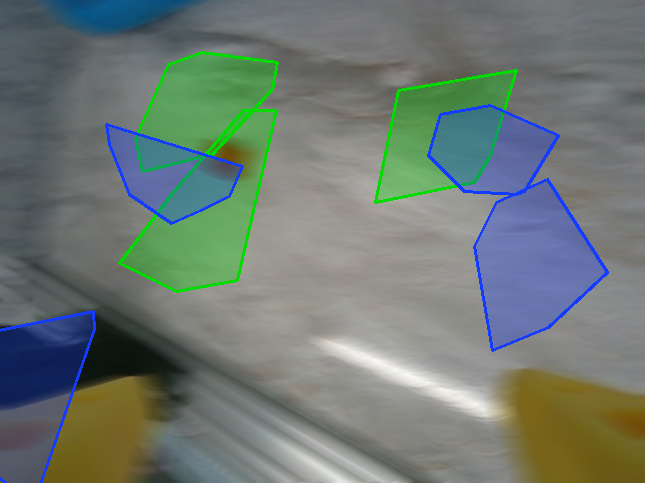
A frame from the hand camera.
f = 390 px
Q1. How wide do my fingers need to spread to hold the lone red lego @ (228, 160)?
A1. 3.4 cm.

